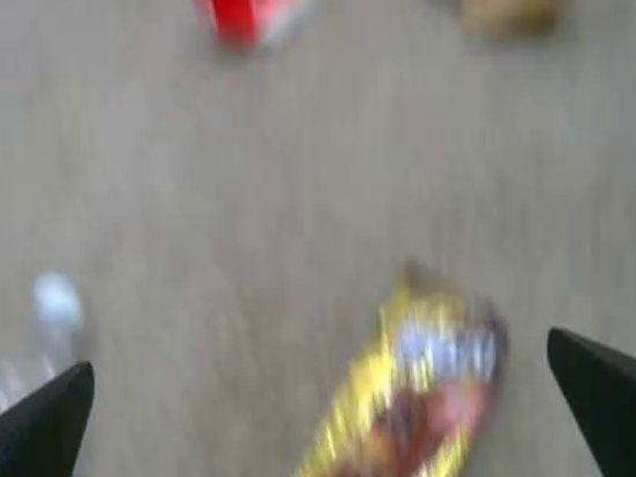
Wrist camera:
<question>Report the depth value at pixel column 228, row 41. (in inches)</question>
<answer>It's about 21.2in away.</answer>
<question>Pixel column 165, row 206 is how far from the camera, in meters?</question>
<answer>That's 0.442m.</answer>
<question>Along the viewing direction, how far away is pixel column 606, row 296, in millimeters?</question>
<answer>Somewhere near 348mm.</answer>
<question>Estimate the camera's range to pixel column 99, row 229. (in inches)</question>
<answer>Close to 17.3in.</answer>
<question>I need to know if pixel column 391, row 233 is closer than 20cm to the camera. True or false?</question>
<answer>False</answer>
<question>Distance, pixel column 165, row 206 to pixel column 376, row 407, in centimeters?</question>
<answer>21.7cm or so.</answer>
